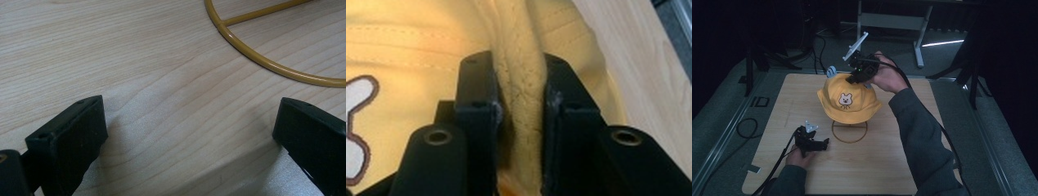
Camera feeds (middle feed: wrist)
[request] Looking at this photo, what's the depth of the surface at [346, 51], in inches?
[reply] 5.0 inches
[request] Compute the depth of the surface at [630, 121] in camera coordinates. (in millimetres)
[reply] 438 millimetres
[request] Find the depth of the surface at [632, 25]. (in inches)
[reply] 18.5 inches
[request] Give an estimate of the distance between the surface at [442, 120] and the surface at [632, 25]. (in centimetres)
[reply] 43.1 centimetres
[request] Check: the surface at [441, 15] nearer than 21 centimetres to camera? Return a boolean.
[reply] true
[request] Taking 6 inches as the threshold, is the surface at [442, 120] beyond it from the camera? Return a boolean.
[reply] false
